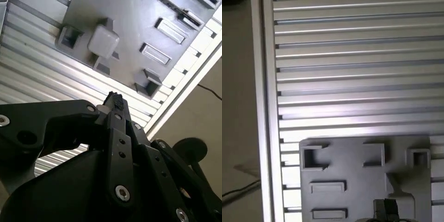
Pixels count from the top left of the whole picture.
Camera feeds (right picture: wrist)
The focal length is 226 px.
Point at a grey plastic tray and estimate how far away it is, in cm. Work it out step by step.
Position in the image: (355, 171)
Edge pixels: (300, 185), (430, 181)
Size in the image = sqrt((430 - 300)**2 + (185 - 181)**2) = 130 px
Physical size ~ 21.6 cm
Depth = focal length * physical size / size in the image = 226 * 21.6 / 130 = 37.6 cm
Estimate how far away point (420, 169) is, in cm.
37.4
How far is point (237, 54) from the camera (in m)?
1.171
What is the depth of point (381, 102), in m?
0.376
